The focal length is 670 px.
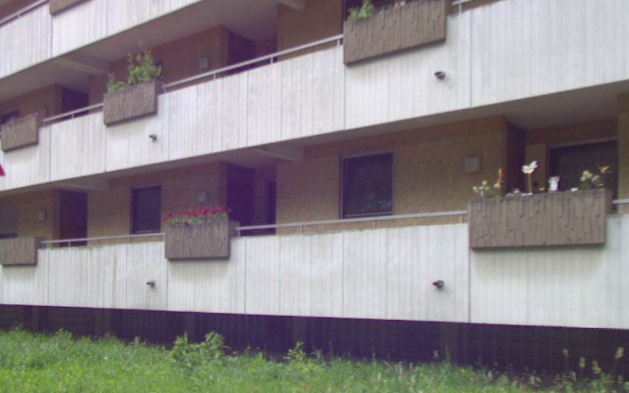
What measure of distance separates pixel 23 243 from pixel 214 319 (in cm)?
513

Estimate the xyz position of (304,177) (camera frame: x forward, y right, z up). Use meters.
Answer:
(12.40, -0.20, 0.31)

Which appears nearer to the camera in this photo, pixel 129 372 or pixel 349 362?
pixel 129 372

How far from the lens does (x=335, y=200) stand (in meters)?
12.0

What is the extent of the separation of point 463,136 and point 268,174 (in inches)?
197

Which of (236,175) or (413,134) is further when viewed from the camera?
(236,175)

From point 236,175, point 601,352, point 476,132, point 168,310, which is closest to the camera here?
point 601,352

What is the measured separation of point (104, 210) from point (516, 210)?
1044 cm

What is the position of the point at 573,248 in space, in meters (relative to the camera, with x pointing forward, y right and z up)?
(8.14, 2.99, -0.61)

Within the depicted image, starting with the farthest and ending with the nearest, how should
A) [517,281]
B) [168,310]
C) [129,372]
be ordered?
[168,310] → [517,281] → [129,372]

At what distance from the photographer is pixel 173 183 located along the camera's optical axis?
1446cm

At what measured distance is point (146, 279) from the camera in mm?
12426

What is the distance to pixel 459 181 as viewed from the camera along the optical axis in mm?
10673

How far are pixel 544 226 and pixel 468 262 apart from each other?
1037 millimetres

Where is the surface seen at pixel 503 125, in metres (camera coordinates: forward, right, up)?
(10.50, 2.77, 0.98)

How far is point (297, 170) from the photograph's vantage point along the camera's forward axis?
1251 centimetres

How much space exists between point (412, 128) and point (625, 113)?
10.1ft

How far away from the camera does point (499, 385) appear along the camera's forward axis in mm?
8782

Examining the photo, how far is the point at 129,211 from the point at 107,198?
87 cm

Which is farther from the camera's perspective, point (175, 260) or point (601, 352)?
point (175, 260)

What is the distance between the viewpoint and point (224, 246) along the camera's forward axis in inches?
443

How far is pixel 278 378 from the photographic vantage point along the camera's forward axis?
783 centimetres

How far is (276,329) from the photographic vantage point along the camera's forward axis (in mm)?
12615
